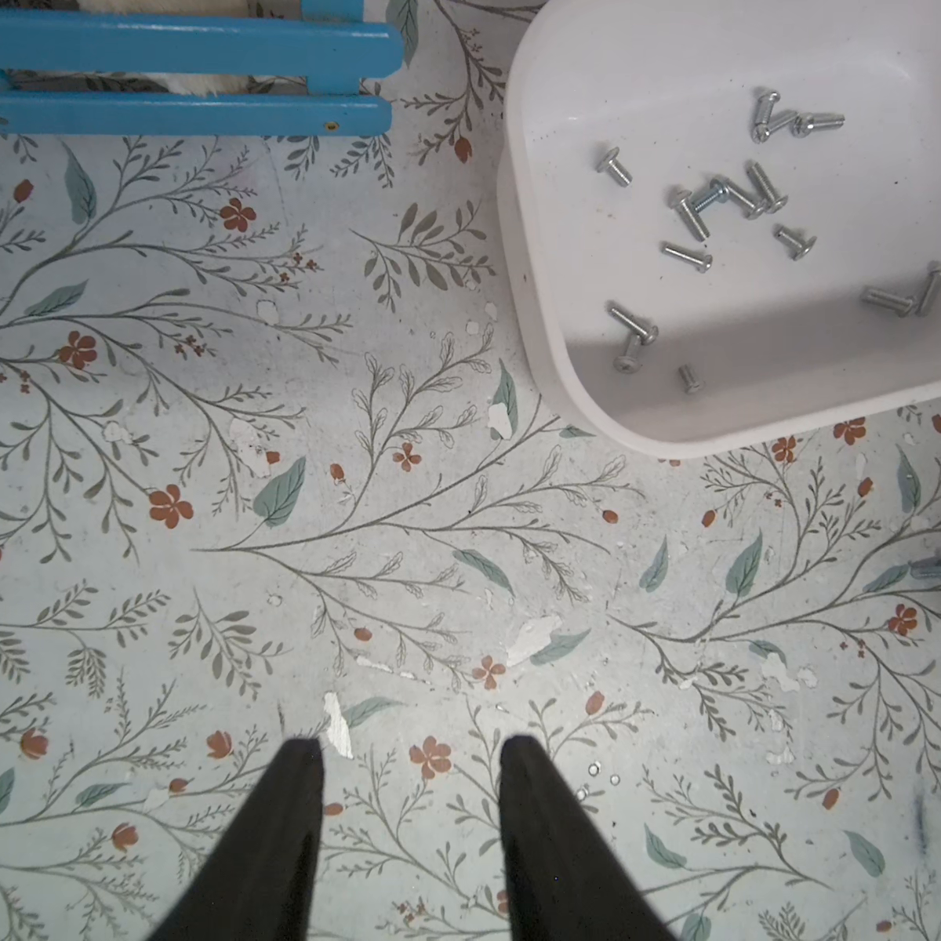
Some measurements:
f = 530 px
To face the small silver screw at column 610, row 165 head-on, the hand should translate three inches to the right and four inches up.
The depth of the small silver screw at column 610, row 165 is ten inches.
